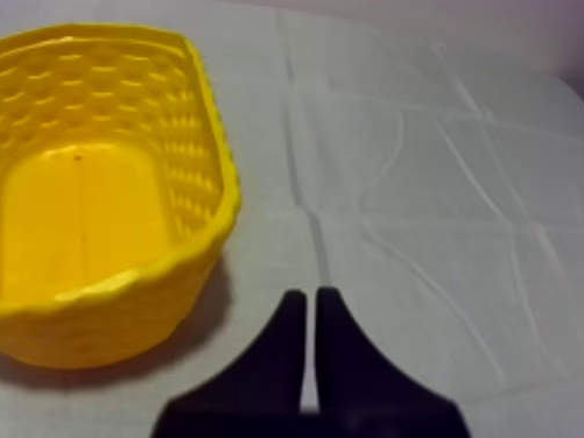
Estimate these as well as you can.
camera distance the surface at 435,55 minus the surface at 490,408 (cm): 32.7
closer one (the surface at 129,232, the surface at 14,290): surface at 14,290
camera-to-surface at 403,51 distance (cm): 58.3
depth reading for the surface at 463,338 (cm): 31.1
